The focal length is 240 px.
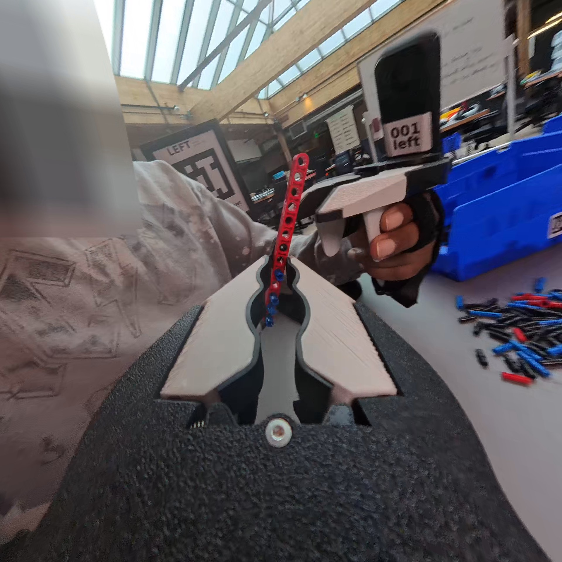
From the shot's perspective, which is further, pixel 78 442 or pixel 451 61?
pixel 451 61

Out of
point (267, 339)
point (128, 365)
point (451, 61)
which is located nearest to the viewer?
point (128, 365)

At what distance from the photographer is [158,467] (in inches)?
1.82

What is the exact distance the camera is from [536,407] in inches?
6.33

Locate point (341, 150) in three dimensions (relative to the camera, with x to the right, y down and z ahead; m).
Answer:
(0.574, -1.232, 2.228)

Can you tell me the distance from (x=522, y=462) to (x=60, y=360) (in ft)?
1.124

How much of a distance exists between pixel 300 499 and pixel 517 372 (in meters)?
0.233

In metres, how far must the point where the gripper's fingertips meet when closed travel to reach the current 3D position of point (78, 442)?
0.244

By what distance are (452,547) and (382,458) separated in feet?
0.046

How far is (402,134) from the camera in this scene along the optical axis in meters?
0.213

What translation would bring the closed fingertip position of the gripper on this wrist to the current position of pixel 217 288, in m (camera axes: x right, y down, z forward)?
(-0.097, 0.026, 0.208)

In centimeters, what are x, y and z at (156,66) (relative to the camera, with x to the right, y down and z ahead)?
(-256.0, -441.3, 484.7)

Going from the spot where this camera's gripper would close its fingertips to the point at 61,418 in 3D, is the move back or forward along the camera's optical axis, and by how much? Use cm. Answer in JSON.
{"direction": "forward", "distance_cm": 4.9}

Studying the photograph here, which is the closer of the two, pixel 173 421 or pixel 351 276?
pixel 173 421

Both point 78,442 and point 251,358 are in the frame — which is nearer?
point 251,358

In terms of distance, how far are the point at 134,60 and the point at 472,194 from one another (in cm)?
655.1

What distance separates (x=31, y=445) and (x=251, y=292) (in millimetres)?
244

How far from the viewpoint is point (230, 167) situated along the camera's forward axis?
779mm

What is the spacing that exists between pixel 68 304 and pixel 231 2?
709.9 cm

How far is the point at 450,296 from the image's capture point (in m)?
0.290

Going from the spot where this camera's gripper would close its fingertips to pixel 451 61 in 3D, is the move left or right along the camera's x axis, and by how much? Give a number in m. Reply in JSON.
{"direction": "right", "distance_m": 1.234}

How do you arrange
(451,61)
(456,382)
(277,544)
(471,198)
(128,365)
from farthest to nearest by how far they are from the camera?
1. (451,61)
2. (471,198)
3. (128,365)
4. (456,382)
5. (277,544)

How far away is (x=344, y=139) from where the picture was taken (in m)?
2.194

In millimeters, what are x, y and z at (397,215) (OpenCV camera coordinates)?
(82, -46, 167)

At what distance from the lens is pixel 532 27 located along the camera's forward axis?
13.677 feet

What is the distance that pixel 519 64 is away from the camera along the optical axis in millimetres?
4328

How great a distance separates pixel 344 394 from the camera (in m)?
0.064
